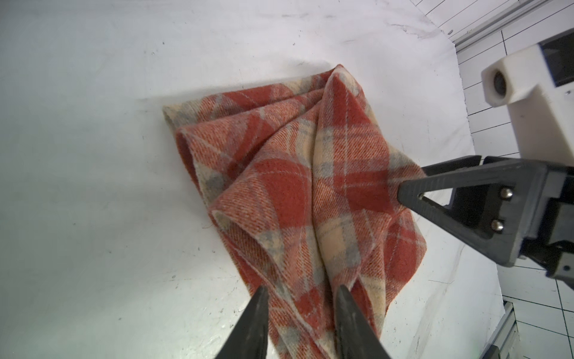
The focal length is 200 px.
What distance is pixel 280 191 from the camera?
134 millimetres

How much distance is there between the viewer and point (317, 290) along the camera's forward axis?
0.142 m

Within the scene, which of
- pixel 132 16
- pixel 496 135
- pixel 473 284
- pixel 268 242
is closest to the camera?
pixel 268 242

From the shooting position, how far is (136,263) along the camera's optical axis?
12.6 centimetres

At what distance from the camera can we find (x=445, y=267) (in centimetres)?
36.8

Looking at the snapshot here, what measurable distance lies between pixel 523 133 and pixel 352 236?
0.524 ft

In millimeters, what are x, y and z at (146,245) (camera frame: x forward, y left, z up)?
(130, 95, -40)

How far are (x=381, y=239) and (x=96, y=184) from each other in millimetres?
195

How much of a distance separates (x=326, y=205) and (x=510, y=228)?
12.0 centimetres

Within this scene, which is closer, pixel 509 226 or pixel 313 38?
pixel 509 226

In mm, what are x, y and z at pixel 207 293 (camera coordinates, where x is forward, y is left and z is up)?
(146, 63, -78)

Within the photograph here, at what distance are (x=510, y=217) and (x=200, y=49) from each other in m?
0.253

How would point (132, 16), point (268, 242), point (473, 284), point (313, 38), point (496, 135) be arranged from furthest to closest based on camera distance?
1. point (496, 135)
2. point (473, 284)
3. point (313, 38)
4. point (132, 16)
5. point (268, 242)

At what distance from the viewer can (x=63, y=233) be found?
110 millimetres

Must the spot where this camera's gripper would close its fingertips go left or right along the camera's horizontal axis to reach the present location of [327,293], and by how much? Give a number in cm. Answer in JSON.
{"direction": "right", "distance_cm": 2.5}

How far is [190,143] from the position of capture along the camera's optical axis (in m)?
0.115

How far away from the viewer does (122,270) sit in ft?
0.400

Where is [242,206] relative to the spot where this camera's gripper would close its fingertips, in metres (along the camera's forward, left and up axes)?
(0.020, 0.029, 0.036)

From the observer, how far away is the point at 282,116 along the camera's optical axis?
0.170 metres

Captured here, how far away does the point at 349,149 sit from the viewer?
0.172m

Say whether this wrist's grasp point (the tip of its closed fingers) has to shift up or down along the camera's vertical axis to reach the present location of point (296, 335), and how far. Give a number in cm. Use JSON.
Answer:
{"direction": "down", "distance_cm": 6.4}

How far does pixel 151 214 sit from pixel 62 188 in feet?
0.144

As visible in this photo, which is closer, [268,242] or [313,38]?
[268,242]

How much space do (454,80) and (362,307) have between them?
0.661 meters

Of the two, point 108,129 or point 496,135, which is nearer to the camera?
point 108,129

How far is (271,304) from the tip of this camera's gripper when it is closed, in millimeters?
71

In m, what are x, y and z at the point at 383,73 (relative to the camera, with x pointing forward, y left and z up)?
(0.333, -0.148, 0.164)
